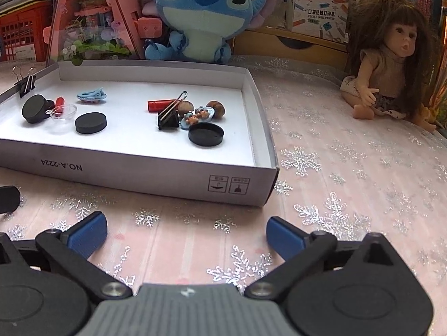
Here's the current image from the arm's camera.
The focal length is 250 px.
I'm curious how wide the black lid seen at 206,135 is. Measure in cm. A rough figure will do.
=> about 3 cm
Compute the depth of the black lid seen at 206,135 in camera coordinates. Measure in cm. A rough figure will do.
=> about 23 cm
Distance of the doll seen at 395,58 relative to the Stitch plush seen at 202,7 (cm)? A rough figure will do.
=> about 33 cm
